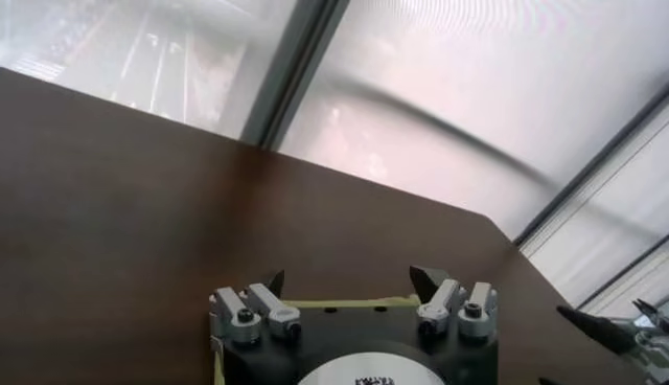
1. Need depth of pixel (165, 337) from the camera. Measure in centimetres.
28.1
2. Could you estimate how far pixel (579, 243) is from the camera (centimetres)?
153.4
3. Tell me if pixel (309, 180) is farther away than pixel (553, 193). Return a boolean.
False
4. How much more distant than pixel (181, 360) is pixel (200, 277) (centimetres)?
6.9
5. distance from camera to pixel (51, 130) (centimetres)?
39.8
